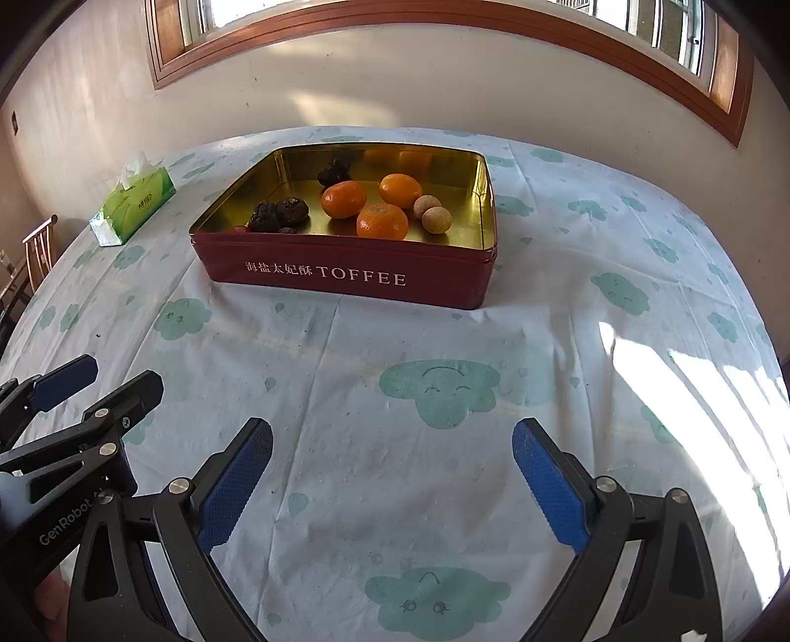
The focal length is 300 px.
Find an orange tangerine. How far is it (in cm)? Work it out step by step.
Location: (382, 219)
Endpoints: (356, 220), (408, 222)
Span in the image = sqrt((408 - 356)^2 + (222 - 220)^2) = 52 px
Physical span: about 4.1 cm
Distance = focal length * physical span / span in the image = 300 * 4.1 / 52 = 23.7 cm
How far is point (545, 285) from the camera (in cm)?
21.7
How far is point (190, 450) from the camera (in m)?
0.147
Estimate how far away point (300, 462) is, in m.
0.148
